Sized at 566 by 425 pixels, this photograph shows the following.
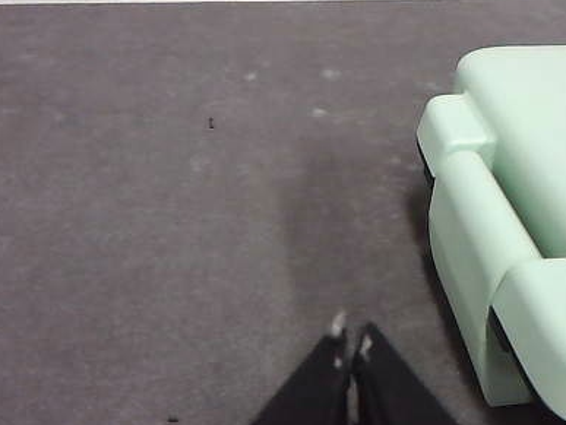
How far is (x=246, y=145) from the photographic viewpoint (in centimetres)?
43.3

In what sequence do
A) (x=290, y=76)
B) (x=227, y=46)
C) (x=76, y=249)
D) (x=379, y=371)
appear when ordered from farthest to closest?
(x=227, y=46) > (x=290, y=76) > (x=76, y=249) > (x=379, y=371)

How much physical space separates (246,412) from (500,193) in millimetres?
128

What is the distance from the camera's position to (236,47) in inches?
22.80

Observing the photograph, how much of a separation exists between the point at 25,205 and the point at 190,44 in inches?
10.14

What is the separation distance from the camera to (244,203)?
0.377m

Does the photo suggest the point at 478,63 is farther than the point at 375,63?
No

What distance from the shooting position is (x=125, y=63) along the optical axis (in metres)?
0.549

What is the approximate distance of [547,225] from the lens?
0.735 ft

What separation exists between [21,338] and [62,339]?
1.7 centimetres

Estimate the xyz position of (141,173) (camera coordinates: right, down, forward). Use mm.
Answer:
(-84, -24, 407)

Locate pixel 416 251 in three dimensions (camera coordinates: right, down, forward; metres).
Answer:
(0.068, 0.020, 0.338)

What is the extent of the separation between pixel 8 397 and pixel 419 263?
0.615 ft

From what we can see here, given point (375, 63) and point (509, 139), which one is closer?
point (509, 139)

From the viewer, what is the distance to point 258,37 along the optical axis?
0.600 meters

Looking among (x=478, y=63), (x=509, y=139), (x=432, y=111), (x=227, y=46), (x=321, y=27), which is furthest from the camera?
(x=321, y=27)

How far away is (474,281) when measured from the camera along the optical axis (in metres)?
0.233

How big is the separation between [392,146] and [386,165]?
1.05 inches

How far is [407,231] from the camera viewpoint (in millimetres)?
352

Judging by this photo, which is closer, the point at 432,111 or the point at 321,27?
the point at 432,111

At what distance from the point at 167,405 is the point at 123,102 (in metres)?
0.278

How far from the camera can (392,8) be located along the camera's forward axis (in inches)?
26.30

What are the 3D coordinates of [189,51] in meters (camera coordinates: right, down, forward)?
(-0.079, -0.137, 0.570)
